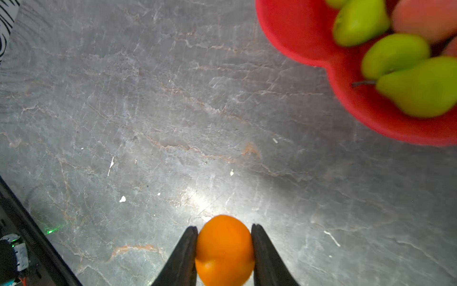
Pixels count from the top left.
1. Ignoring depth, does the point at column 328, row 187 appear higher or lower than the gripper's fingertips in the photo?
higher
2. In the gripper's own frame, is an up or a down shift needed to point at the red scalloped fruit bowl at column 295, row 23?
up
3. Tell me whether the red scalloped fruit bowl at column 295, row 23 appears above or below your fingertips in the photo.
above
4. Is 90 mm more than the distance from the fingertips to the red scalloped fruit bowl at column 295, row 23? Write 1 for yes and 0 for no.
0
